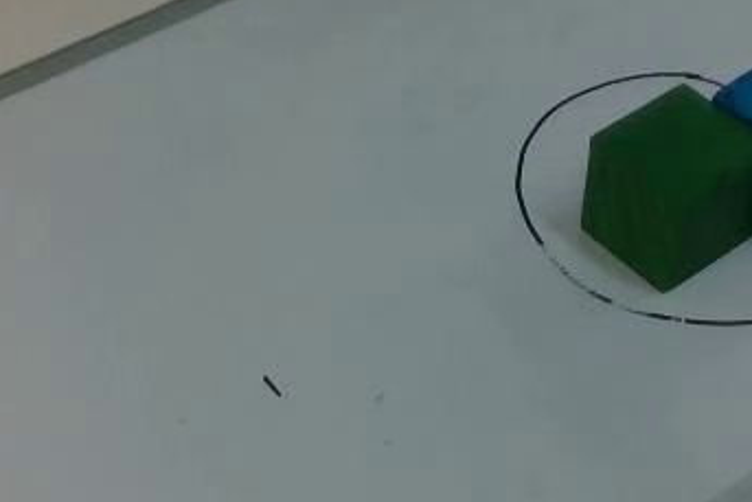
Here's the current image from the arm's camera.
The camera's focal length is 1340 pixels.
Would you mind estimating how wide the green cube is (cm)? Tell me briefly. Around 7.2 cm, I'd say.
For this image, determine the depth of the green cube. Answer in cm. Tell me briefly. 50.0 cm.
